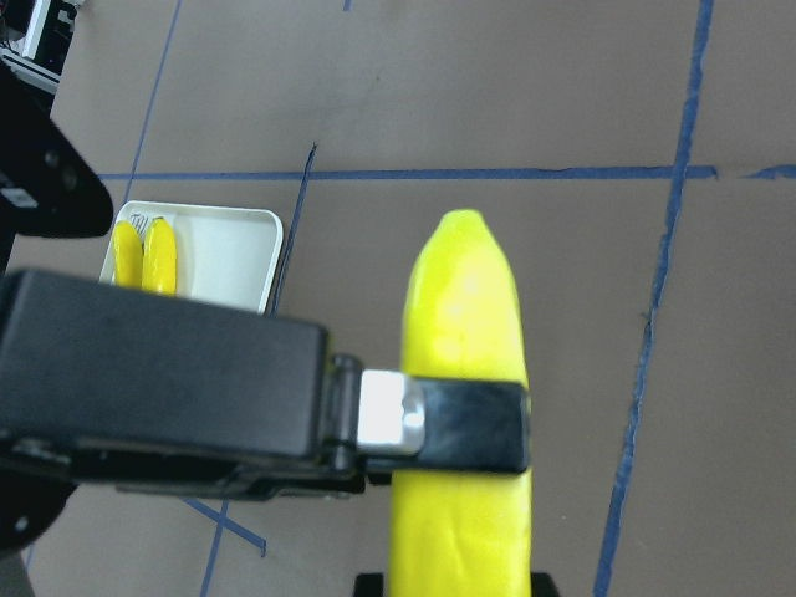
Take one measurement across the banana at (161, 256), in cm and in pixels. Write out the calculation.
Real span: about 4.2 cm
Endpoints: (143, 256), (175, 256)
Apparent span = 175 - 143 = 32 px
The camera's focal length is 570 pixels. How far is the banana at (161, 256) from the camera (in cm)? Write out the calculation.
Depth = focal length * real span / apparent span = 570 * 4.2 / 32 = 74.8 cm
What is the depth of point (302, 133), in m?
0.68
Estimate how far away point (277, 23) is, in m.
0.76
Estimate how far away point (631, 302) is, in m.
0.42
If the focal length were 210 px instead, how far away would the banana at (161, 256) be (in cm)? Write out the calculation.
Depth = focal length * real span / apparent span = 210 * 4.2 / 32 = 27.6 cm
